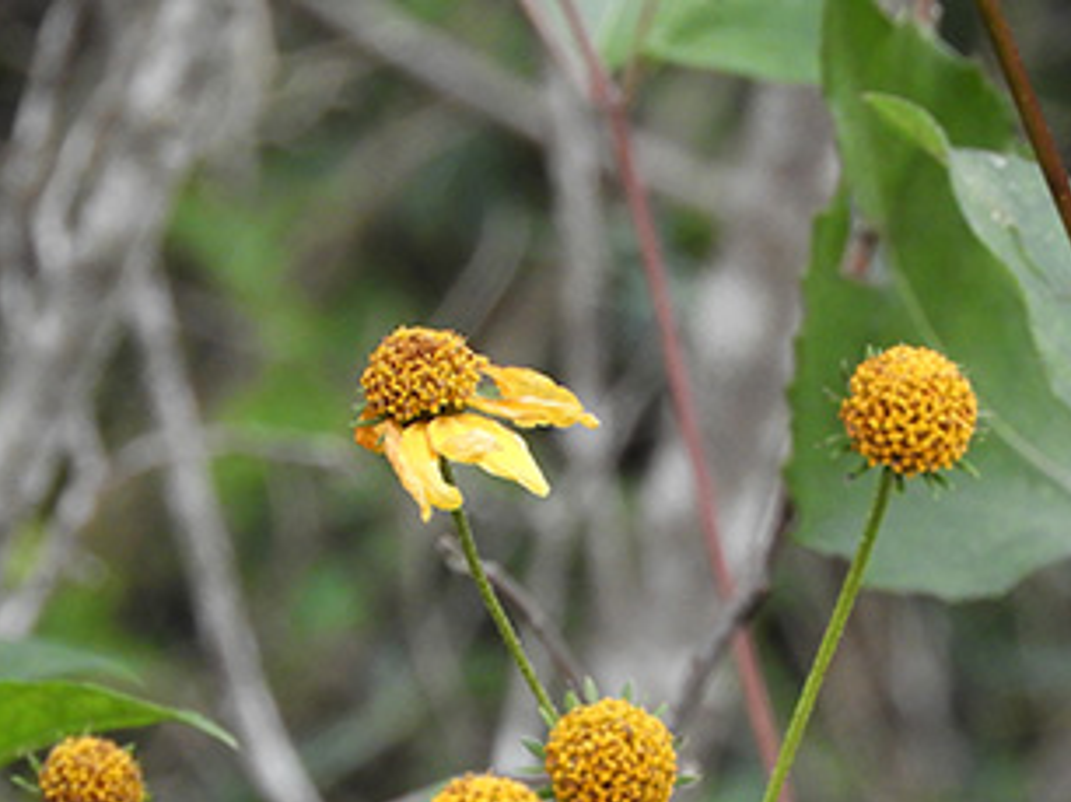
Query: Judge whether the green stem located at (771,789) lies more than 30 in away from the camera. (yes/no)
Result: no
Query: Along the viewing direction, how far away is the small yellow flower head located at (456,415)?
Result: around 35.4 cm
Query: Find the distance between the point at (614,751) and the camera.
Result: around 33.4 cm
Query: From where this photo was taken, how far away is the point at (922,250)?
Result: around 45.2 cm
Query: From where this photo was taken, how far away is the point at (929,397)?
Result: around 34.7 cm
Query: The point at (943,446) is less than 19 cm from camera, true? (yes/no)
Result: no
